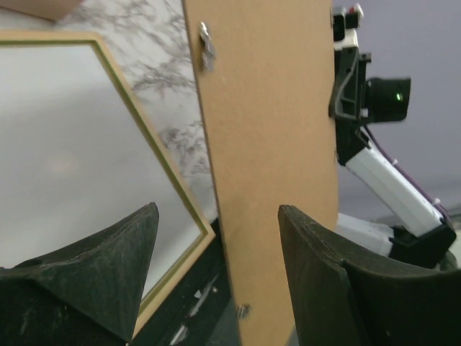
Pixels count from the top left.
### State the lateral offset of the plain brown backing board at [264, 95] with respect to the gripper tips. (in mm)
28mm right

### After a 40mm push forward along its pointing axis, is the end effector still shy of the plain brown backing board at [264, 95]? Yes or no?
yes

